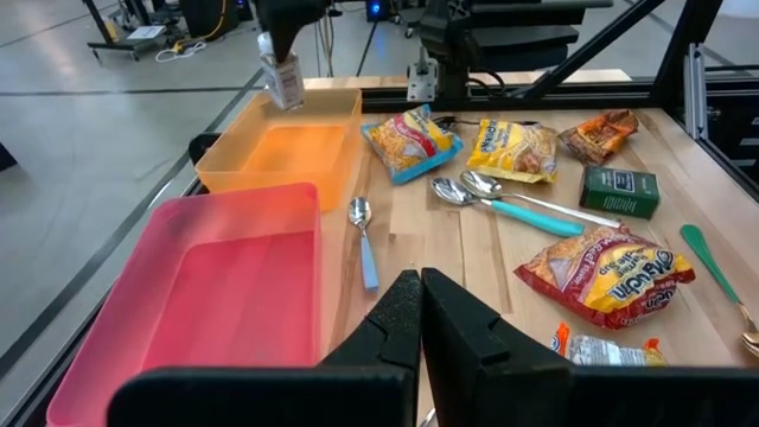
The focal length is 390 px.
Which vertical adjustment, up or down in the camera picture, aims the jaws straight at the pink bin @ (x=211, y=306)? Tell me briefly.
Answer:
Down, toward the pink bin @ (x=211, y=306).
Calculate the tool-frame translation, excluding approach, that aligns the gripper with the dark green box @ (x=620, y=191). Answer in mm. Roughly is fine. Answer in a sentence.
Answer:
Move the gripper 272 millimetres right and 71 millimetres down.
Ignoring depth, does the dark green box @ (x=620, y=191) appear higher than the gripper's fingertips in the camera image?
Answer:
Yes.
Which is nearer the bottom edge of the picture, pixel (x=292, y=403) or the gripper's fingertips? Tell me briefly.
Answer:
Pixel (x=292, y=403) is closer to the bottom edge than the gripper's fingertips.
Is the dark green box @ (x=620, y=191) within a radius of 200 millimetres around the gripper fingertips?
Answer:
No
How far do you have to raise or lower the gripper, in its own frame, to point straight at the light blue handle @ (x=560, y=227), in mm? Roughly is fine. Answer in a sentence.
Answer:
Move the gripper 106 millimetres down.
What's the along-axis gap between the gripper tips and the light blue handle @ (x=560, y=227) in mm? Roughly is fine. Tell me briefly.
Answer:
Close to 315 millimetres.
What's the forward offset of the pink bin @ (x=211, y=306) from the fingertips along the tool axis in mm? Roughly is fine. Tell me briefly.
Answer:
254 millimetres in the pointing direction.
